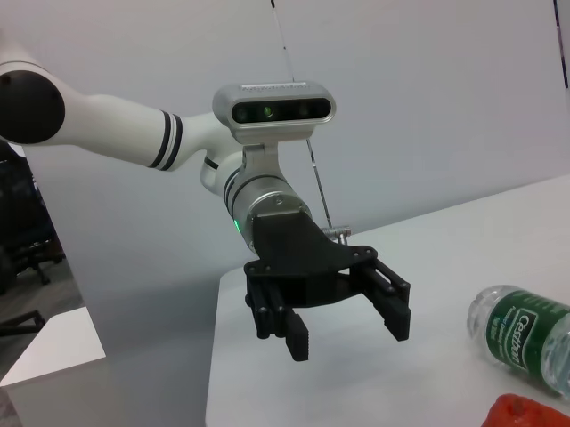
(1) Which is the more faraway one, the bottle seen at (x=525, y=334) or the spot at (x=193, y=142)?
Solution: The spot at (x=193, y=142)
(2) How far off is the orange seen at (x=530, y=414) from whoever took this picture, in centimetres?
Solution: About 29.5 centimetres
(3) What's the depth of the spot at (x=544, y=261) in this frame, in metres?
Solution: About 0.599 metres
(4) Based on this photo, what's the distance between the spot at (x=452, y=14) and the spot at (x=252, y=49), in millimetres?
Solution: About 301 millimetres
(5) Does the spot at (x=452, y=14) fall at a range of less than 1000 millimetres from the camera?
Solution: Yes
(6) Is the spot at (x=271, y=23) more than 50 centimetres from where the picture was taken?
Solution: Yes
